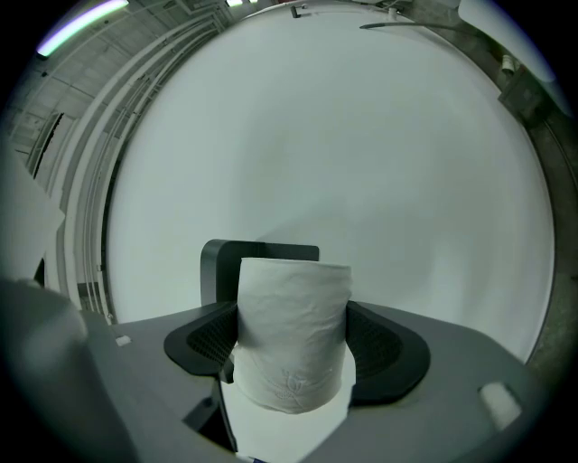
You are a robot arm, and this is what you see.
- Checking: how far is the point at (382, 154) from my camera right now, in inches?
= 5.9
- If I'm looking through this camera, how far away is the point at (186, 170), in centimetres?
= 22.7
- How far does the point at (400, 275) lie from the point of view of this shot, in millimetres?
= 141
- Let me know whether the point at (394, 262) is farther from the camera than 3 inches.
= Yes.
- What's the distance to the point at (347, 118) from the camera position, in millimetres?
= 163
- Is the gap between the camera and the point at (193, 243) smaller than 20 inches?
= Yes.
